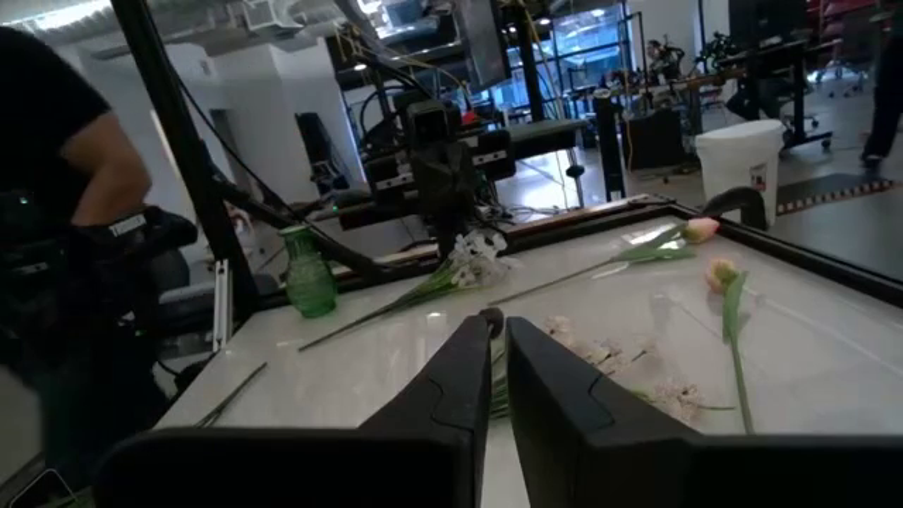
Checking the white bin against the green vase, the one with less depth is the green vase.
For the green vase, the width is 0.06 m.
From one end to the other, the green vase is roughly 0.14 m.
